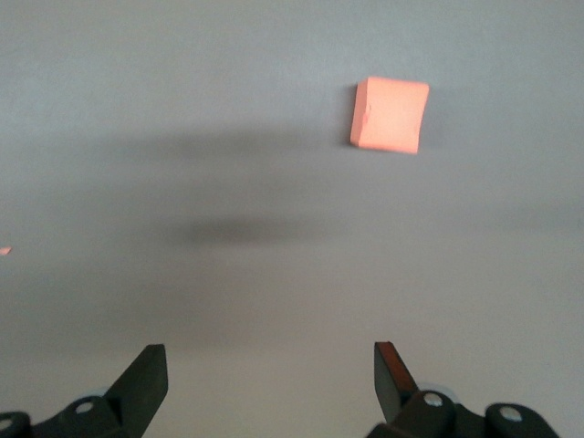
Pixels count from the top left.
Q1. alignment move for the orange block at (x=390, y=105), in inches?
A1. 4.2 right; 6.0 up

Q2. How far should the end effector advance along its axis to be level with the orange block at (x=390, y=105), in inches?
A2. 8.0

